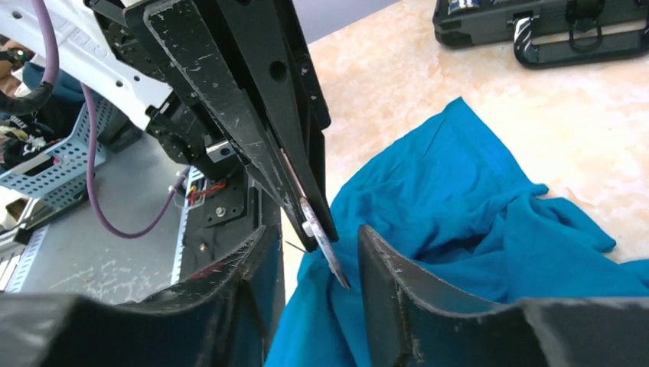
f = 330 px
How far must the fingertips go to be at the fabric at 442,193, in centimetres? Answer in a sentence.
Measured from the fingertips, the fabric at 442,193 is 23.6 centimetres away.
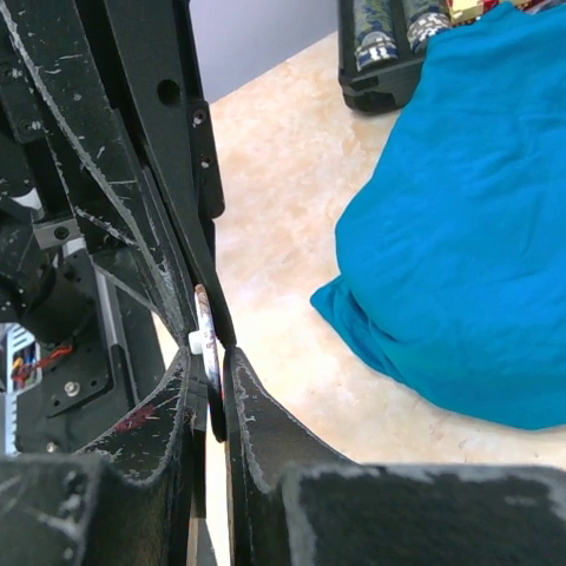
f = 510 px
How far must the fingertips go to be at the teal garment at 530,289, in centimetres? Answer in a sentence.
Measured from the fingertips, the teal garment at 530,289 is 26.7 centimetres away.
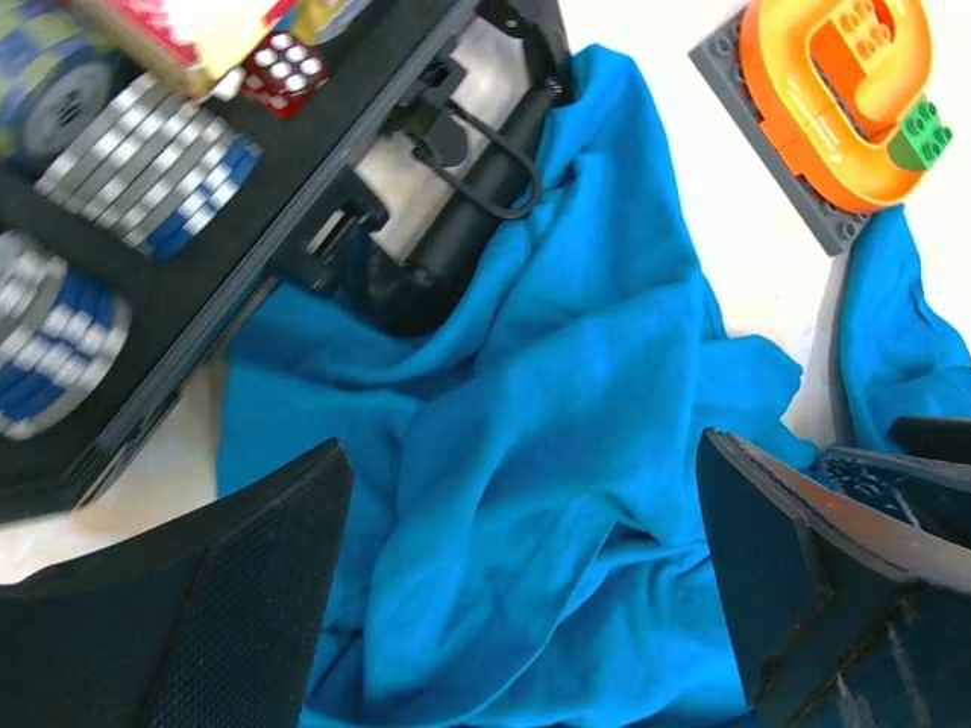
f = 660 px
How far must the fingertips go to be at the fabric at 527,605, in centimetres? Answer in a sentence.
Measured from the fingertips, the fabric at 527,605 is 8.8 centimetres away.
